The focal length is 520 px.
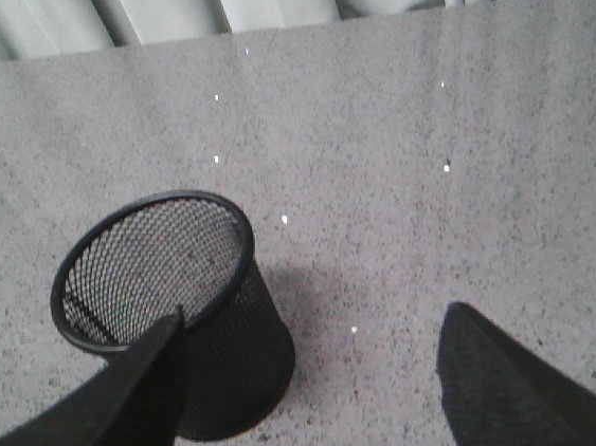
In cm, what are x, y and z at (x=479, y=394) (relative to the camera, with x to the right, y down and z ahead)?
(3.2, 3.0, 9.3)

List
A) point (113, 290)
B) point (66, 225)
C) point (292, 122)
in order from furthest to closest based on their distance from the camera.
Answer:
point (292, 122)
point (66, 225)
point (113, 290)

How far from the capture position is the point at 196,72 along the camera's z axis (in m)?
0.558

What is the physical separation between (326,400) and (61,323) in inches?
5.26

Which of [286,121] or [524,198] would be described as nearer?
[524,198]

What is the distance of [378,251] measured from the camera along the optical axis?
1.081 feet

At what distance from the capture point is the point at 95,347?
7.74 inches

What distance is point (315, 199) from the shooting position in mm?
377

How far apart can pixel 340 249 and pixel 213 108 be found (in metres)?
0.233

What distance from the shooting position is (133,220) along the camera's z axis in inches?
10.35

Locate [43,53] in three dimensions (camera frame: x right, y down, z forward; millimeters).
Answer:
(-336, -225, 696)

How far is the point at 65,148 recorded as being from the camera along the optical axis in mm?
506

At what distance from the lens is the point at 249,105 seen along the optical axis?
1.600 ft

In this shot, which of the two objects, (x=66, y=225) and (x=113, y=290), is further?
(x=66, y=225)

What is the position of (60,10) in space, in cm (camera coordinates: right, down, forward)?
(-28.3, -25.5, 62.5)

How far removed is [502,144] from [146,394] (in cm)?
34.2

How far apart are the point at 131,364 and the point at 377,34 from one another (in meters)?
0.500

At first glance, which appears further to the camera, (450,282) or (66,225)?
(66,225)

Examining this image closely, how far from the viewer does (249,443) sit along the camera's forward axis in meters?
0.263

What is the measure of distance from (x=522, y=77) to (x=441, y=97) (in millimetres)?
67

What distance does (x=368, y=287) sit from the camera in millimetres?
311

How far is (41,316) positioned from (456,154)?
30.8 cm

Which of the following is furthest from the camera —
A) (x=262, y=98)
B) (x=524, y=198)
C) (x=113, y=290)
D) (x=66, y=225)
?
(x=262, y=98)
